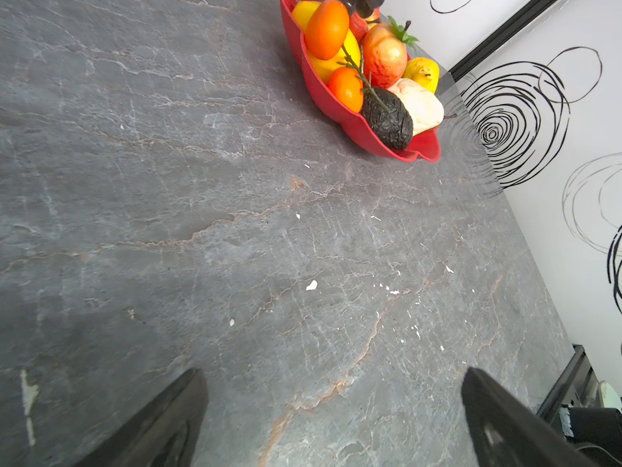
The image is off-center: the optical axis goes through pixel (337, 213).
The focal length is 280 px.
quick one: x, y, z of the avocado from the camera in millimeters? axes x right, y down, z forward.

60, -94, 294

